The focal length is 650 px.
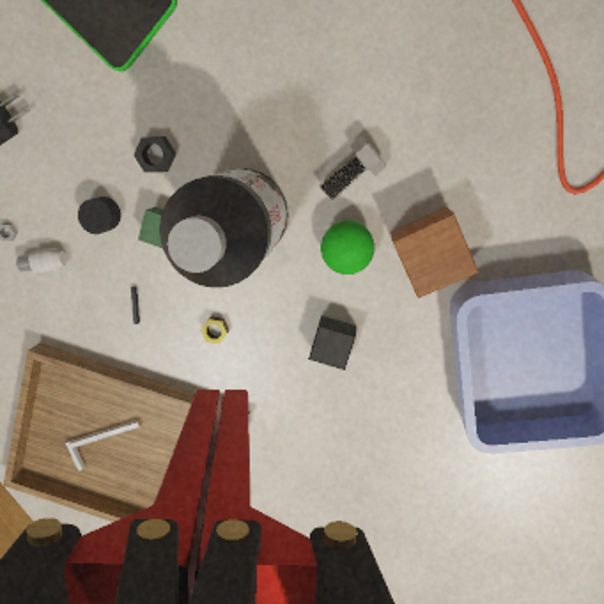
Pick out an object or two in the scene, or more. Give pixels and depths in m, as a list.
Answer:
- nut (213, 337): 0.529 m
- bottle (224, 225): 0.375 m
- ball (348, 247): 0.467 m
- bolt (353, 169): 0.474 m
- cube (434, 252): 0.456 m

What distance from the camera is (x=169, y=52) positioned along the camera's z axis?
0.485m

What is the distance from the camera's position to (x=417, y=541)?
56.2cm

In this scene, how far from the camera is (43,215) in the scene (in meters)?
0.523

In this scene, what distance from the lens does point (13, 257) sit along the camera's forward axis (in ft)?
1.754

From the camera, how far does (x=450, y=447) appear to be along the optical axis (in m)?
0.538

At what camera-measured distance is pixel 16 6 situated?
1.597 ft

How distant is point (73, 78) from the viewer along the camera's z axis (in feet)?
1.626

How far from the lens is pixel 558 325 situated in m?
0.502
